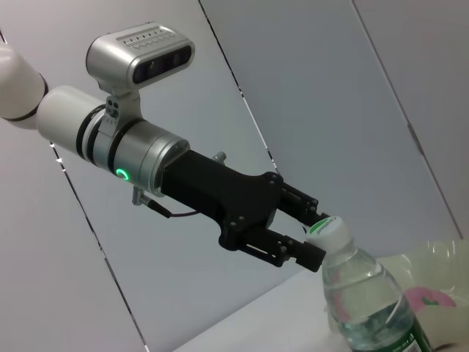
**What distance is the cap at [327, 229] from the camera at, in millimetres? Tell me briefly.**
Along the camera's viewing axis, the cap at [327, 229] is 374mm out.

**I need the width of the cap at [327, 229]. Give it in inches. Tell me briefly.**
Edge to edge, the cap at [327, 229] spans 1.2in.

